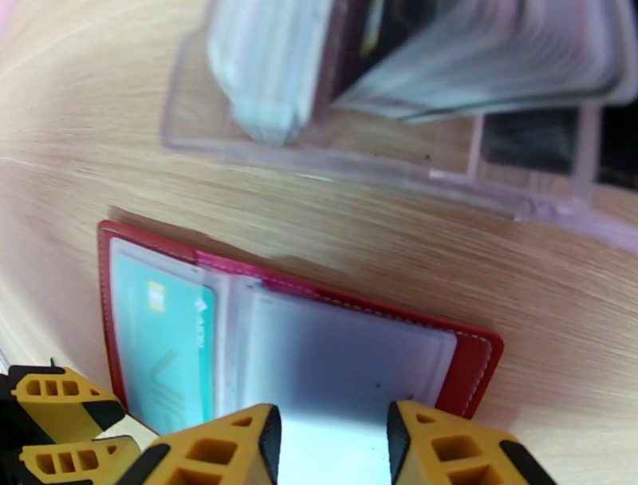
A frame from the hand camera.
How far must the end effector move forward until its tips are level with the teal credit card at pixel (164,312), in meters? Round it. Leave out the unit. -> 0.03
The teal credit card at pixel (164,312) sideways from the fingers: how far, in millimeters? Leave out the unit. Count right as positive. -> -63
